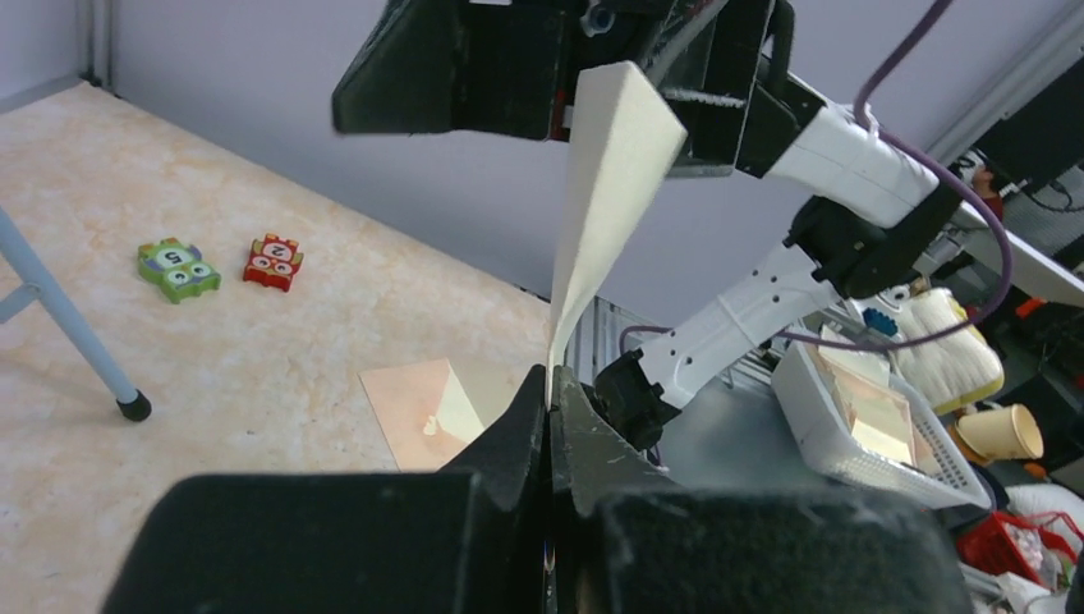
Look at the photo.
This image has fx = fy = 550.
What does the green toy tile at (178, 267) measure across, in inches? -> 2.8
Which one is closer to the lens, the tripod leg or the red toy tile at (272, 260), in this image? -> tripod leg
